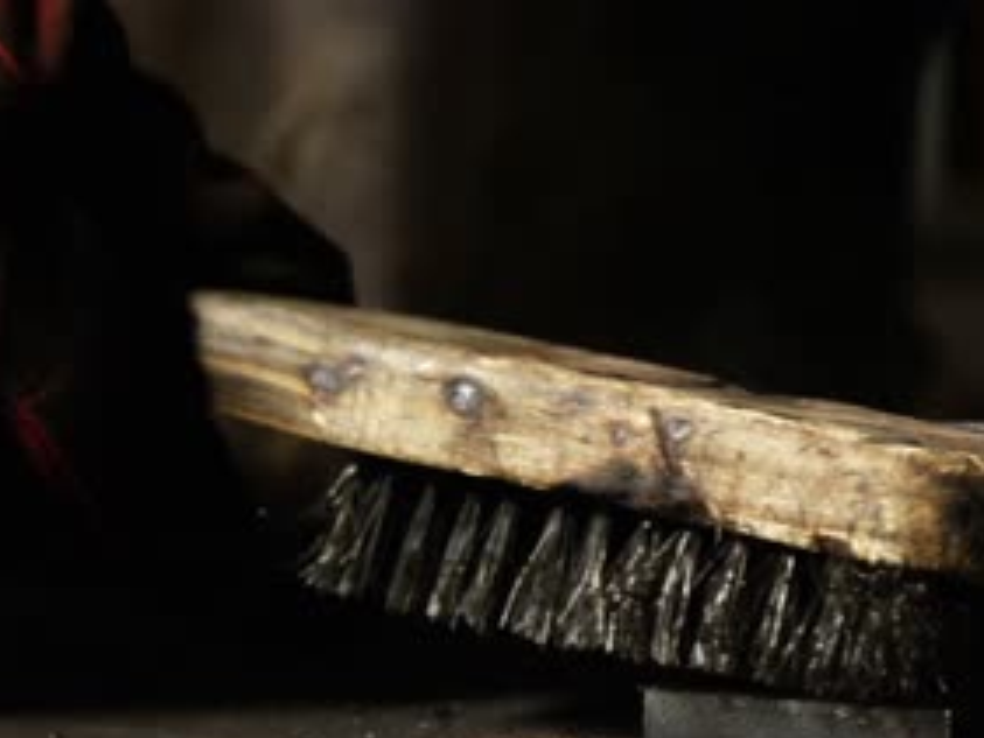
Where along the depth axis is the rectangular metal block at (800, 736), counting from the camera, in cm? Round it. 75 centimetres
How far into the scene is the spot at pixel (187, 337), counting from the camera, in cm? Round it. 81 centimetres
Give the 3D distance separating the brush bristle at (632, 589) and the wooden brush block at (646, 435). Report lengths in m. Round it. 0.03 metres
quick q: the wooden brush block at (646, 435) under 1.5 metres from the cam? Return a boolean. true
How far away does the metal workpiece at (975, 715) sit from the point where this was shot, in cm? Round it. 75 centimetres
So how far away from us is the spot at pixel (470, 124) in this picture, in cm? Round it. 101 centimetres
